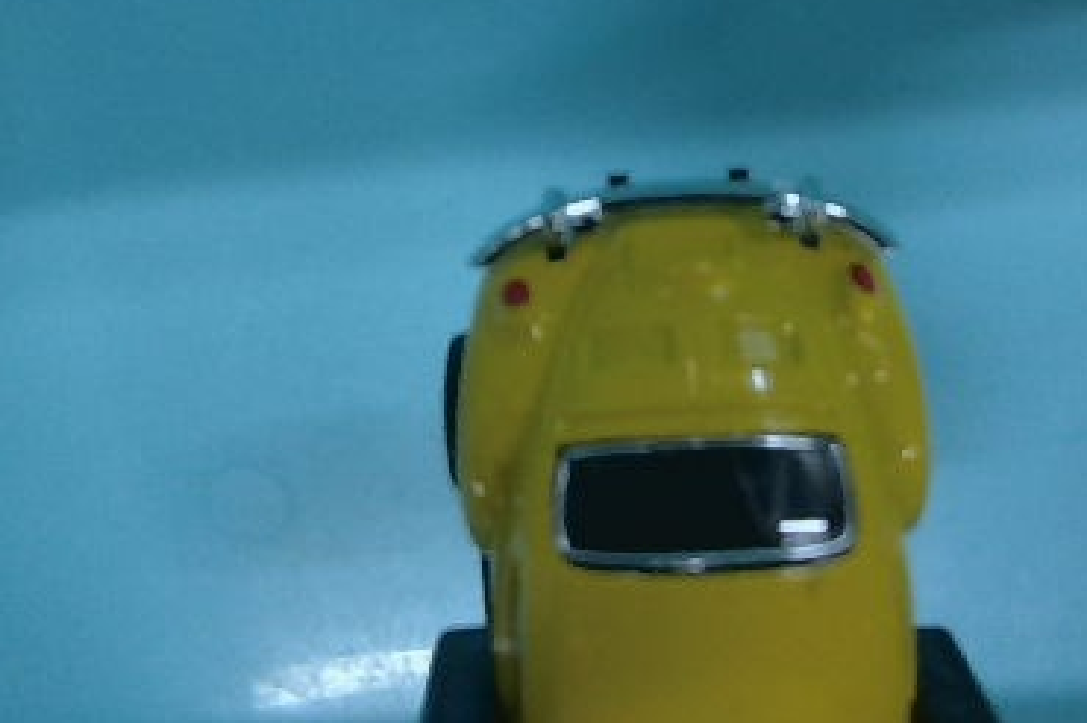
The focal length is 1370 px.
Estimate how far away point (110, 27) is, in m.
0.198
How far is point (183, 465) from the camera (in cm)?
21.9
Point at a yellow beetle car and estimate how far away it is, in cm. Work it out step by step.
Position in the image: (688, 407)
Opposite edges: (480, 545), (900, 545)
Span in the image = 900 - 480 = 420 px
True span: about 4.1 cm
Depth = focal length * true span / span in the image = 1370 * 4.1 / 420 = 13.4 cm
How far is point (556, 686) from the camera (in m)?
0.126
